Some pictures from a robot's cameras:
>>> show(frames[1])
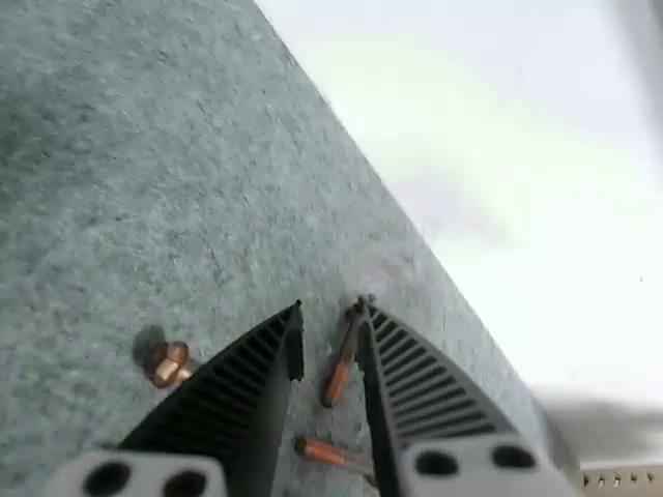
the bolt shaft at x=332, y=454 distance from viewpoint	25.7 centimetres
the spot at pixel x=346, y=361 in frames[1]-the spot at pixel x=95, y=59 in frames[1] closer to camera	the spot at pixel x=95, y=59 in frames[1]
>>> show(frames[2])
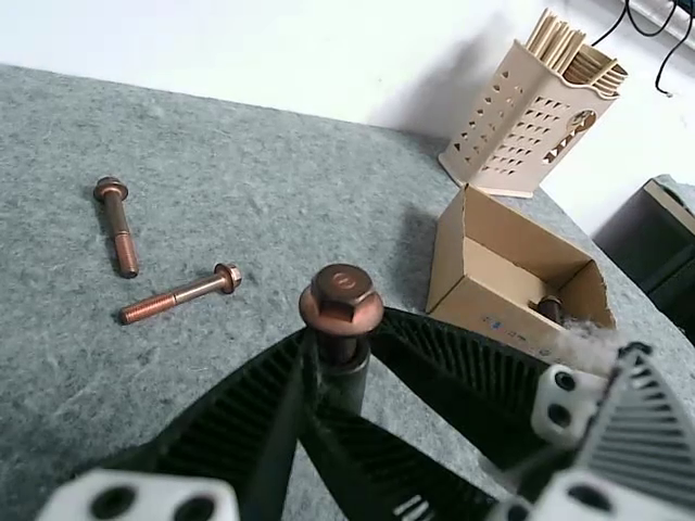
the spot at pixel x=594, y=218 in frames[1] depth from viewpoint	40.2 centimetres
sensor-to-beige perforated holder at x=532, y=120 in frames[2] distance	52.9 centimetres
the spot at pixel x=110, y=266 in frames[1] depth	20.1 centimetres
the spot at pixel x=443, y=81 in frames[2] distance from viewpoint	59.7 centimetres
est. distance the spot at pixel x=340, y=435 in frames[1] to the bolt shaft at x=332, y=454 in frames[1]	2.2 centimetres
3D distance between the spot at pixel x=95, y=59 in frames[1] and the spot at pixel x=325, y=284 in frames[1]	18.2 centimetres
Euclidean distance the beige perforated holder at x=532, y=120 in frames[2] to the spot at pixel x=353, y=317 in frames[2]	48.0 centimetres
